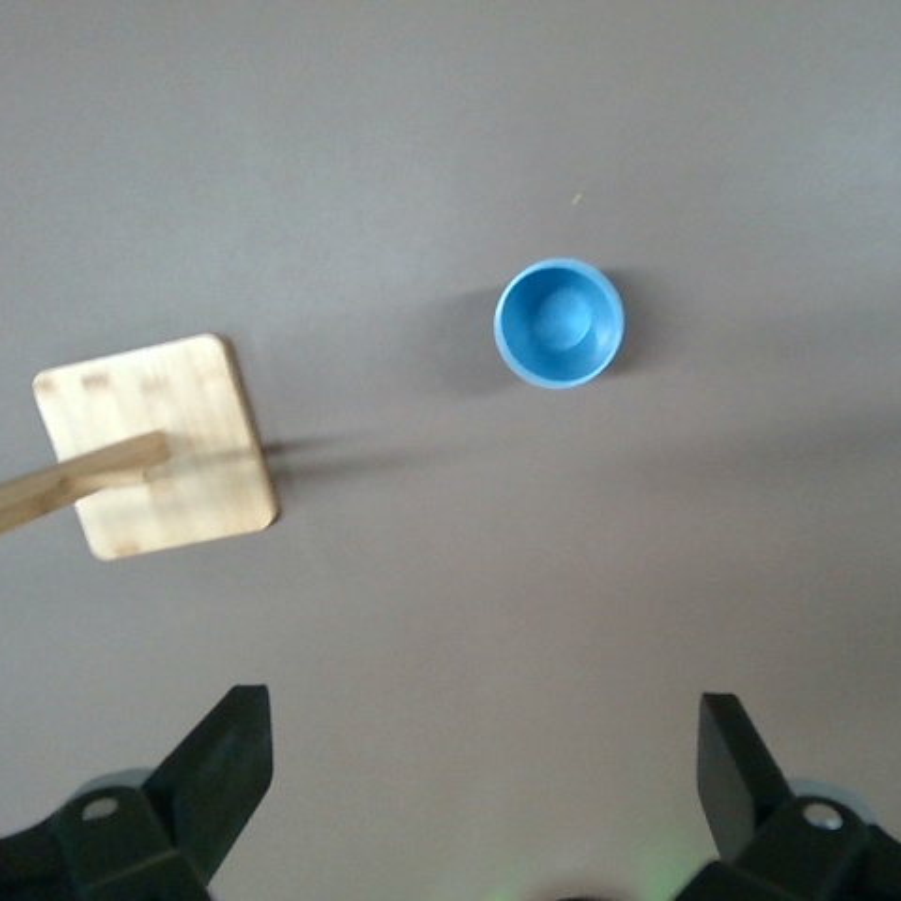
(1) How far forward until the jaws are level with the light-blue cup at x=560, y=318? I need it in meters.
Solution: 0.398 meters
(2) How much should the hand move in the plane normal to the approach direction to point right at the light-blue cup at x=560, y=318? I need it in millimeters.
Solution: 31 millimeters to the right, 134 millimeters up
